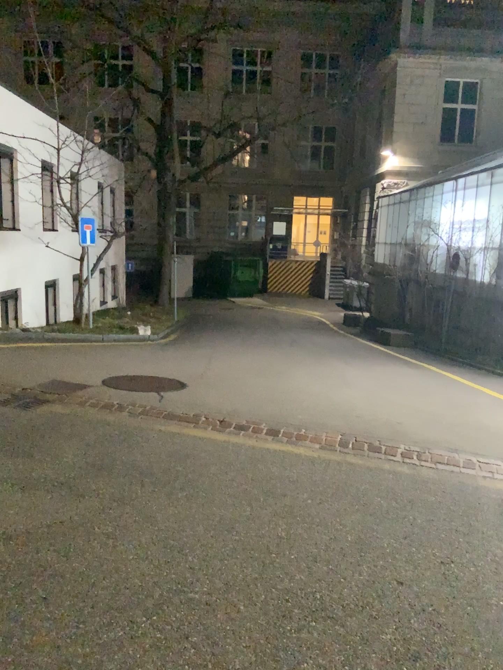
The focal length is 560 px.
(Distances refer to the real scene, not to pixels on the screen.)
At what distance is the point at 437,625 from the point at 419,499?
132cm

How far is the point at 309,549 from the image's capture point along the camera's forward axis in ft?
10.2

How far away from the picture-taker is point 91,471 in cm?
392

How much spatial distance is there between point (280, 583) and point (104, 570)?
34.5 inches

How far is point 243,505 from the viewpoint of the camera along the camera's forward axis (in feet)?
11.8

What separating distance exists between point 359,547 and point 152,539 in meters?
1.17

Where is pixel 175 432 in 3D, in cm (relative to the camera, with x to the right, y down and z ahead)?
(-65, 91, 487)

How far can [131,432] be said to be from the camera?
4.77m

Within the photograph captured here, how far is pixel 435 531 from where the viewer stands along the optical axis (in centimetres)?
342

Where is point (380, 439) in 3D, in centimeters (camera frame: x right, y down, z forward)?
(114, 98, 489)

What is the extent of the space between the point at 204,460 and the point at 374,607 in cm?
193

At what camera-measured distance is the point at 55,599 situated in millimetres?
2535

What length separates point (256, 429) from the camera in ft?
16.4

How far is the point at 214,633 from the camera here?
2.40 m

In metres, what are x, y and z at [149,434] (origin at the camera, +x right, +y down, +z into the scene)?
(-0.86, 0.91, 4.75)

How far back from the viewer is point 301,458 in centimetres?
450
